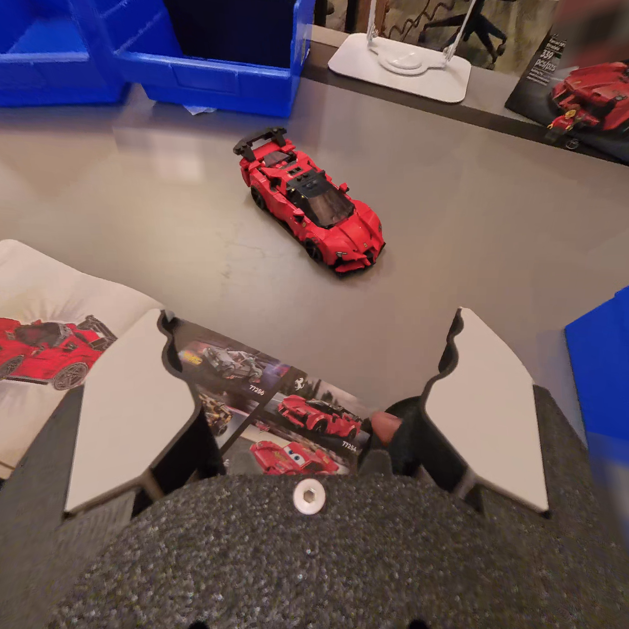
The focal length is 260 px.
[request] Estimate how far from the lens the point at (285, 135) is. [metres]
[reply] 0.344 m
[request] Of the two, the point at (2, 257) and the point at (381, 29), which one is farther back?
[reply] the point at (381, 29)
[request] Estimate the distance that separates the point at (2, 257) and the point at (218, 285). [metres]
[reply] 0.189 m
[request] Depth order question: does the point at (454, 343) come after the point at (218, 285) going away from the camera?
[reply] no
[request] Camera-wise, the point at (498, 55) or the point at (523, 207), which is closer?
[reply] the point at (523, 207)
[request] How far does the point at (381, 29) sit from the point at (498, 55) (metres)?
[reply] 0.917 m
